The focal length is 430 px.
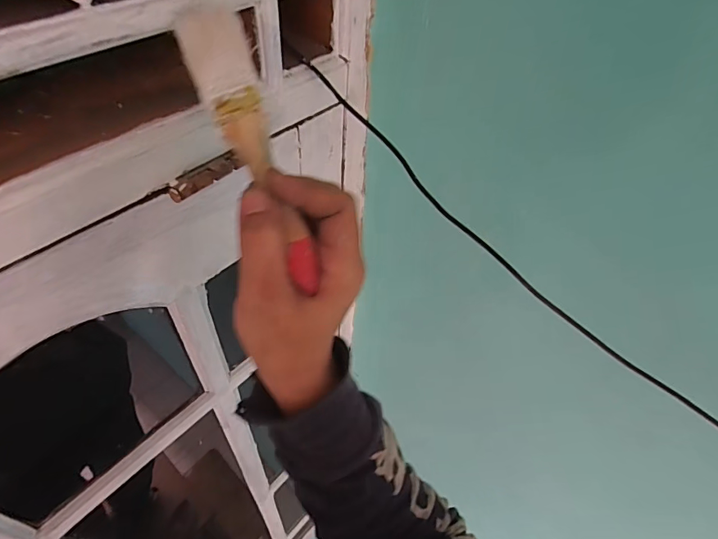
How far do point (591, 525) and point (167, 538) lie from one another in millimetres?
1065

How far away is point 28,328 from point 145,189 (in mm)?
116

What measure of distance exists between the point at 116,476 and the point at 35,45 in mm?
390

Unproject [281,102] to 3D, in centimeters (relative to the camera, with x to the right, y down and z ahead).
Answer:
(-6.2, -13.2, 34.4)

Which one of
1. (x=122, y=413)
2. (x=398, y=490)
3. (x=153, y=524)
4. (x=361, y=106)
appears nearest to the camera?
(x=398, y=490)

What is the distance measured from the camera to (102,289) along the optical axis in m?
0.309

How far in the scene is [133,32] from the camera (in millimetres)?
238

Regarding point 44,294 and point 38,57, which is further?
point 44,294

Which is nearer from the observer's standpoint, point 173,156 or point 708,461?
point 173,156

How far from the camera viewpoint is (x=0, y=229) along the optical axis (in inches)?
9.32

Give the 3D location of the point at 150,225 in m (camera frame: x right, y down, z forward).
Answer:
(-0.150, -0.032, 0.311)

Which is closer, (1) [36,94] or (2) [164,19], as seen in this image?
(2) [164,19]

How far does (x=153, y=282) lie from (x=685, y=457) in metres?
0.554

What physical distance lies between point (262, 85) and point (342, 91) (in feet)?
0.292

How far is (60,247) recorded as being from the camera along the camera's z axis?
266 mm

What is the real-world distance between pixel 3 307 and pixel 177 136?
5.83 inches

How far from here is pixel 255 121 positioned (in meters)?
0.238

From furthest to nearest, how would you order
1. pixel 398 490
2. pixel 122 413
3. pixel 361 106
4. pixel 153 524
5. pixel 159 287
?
1. pixel 153 524
2. pixel 122 413
3. pixel 361 106
4. pixel 159 287
5. pixel 398 490

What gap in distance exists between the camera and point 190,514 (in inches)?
47.15

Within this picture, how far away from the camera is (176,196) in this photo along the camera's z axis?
299mm

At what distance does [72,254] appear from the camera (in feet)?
0.901

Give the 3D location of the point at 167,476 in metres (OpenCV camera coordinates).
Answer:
(-0.528, 0.570, 1.191)

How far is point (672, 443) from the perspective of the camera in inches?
18.40
